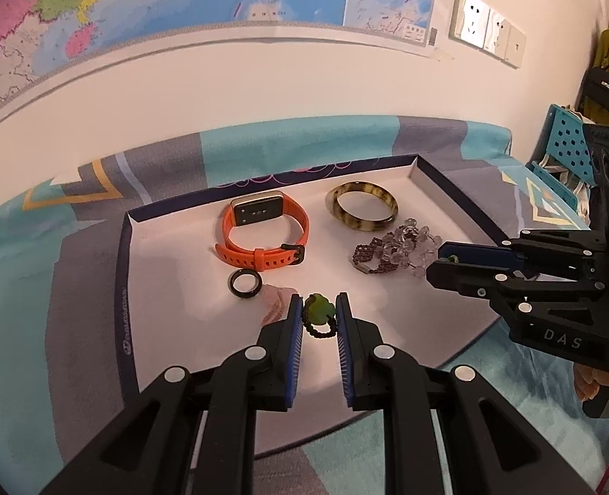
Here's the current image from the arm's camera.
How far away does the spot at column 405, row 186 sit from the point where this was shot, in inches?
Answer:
10.7in.
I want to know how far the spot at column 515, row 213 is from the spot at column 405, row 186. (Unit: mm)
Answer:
165mm.
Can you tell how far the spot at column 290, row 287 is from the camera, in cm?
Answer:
18.0cm.
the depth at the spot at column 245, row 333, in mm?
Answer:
155mm.
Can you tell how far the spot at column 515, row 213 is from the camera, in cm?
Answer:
26.3cm.
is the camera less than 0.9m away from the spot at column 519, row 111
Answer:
Yes.
